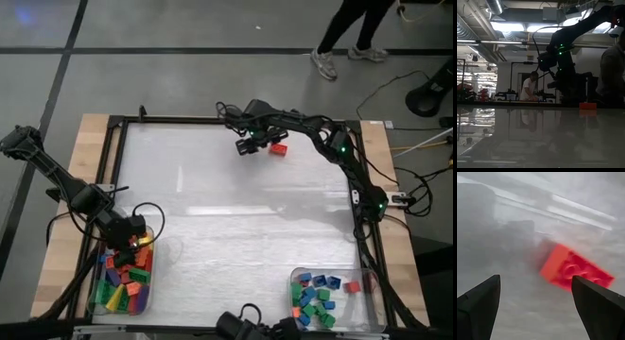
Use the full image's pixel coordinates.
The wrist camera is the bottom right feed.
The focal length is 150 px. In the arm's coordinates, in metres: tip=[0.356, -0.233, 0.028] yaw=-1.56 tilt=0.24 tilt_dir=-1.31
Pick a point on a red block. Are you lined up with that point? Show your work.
Red block: pixel (576, 267)
Where the gripper would land: (526, 266)
Error right in the image ≈ 0.038 m
Error up in the image ≈ 0.003 m
Image right, in the arm's axes = (cos(yaw), sin(yaw)) = (cos(-1.56), sin(-1.56)) = (0.011, -1.000)
Image up, in the arm's axes = (-sin(yaw), cos(yaw)) = (1.000, 0.011)
Move = error right × image right + error up × image up = 0.038 × (0.011, -1.000) + 0.003 × (1.000, 0.011) = (0.003, -0.038) m
Goal = tip + move = (0.356, -0.233) + (0.003, -0.038) = (0.359, -0.271) m
Length of the move = √(0.003² + (-0.038)²) = 0.038 m
Lined up (within 0.02 m)? 0.038 ≥ 0.02, so no
